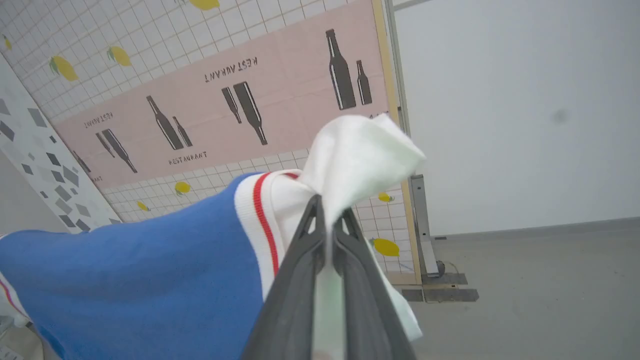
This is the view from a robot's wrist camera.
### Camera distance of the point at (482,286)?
83.1 centimetres.

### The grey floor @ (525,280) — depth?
79.6 centimetres.

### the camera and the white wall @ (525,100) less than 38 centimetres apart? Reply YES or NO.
NO.

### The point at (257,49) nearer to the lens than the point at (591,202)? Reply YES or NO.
YES.

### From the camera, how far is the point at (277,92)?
65.8 centimetres.

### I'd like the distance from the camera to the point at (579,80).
65.0 centimetres.

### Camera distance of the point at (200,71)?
66.9 centimetres.

